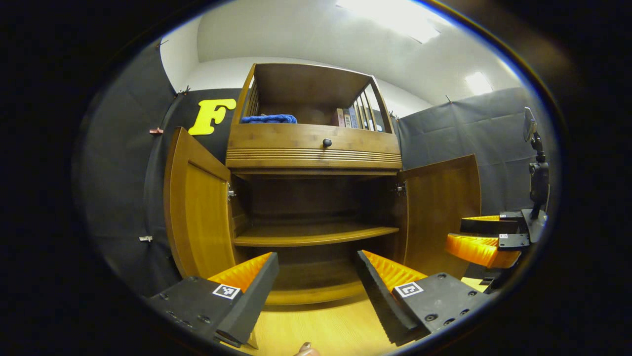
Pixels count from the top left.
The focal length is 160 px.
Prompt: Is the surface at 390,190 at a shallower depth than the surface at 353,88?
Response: yes

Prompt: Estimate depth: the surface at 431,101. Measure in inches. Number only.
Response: 79.9

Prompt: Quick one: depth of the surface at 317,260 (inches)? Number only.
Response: 30.9

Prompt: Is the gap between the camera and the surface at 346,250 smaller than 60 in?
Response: yes

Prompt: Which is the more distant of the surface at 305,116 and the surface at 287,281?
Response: surface at 305,116

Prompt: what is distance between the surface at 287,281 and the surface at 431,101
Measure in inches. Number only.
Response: 140.1

